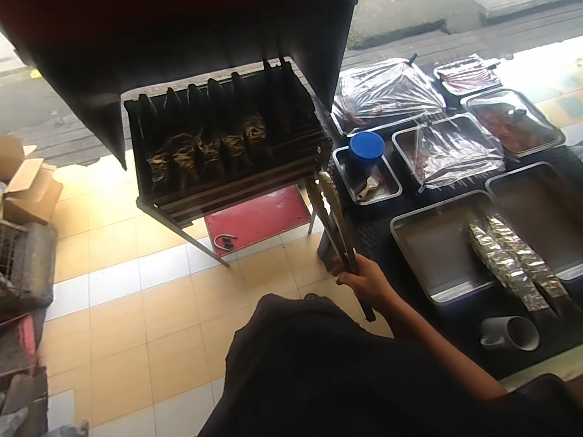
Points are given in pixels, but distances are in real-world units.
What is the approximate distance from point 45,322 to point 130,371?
57.5 centimetres

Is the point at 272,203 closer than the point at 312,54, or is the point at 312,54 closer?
the point at 312,54

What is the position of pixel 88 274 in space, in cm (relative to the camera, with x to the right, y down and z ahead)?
(-122.6, 34.0, 150.4)

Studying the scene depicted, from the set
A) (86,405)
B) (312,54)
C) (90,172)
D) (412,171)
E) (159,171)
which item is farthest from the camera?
(90,172)

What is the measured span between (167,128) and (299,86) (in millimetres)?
427

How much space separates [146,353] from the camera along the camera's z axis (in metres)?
1.336

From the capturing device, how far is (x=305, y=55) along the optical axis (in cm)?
80.6

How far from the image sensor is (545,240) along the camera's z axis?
41.52 inches

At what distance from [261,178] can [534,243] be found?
1241 mm

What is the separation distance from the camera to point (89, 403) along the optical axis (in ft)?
3.989

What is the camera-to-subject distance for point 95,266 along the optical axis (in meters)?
1.536

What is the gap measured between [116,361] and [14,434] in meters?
0.389

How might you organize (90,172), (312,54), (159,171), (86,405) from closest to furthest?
(159,171) < (312,54) < (86,405) < (90,172)

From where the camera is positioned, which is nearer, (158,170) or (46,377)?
(158,170)

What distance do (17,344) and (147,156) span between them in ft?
4.666

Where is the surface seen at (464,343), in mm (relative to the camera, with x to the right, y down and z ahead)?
(502, 363, 722)

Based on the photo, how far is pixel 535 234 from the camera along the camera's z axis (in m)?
1.079

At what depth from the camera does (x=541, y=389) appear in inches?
23.97

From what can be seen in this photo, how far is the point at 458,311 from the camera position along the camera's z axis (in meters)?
0.746

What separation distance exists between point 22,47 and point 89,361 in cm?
151.5

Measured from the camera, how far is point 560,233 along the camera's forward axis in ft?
3.216

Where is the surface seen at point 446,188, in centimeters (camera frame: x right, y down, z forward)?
(53.6, -10.5, 86.0)
